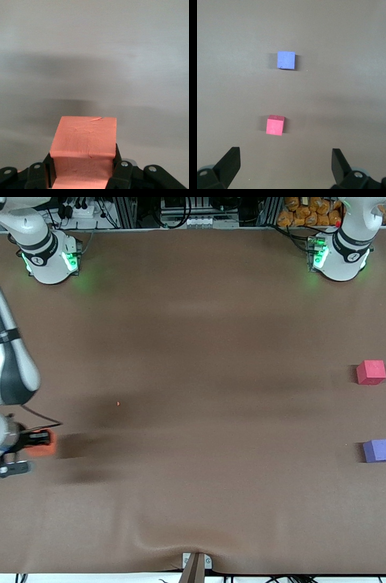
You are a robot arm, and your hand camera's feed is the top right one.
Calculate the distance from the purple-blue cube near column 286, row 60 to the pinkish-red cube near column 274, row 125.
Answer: They're about 0.240 m apart.
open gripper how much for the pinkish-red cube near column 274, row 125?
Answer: Somewhere near 0.063 m.
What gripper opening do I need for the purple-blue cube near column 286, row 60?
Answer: 0.061 m, roughly.
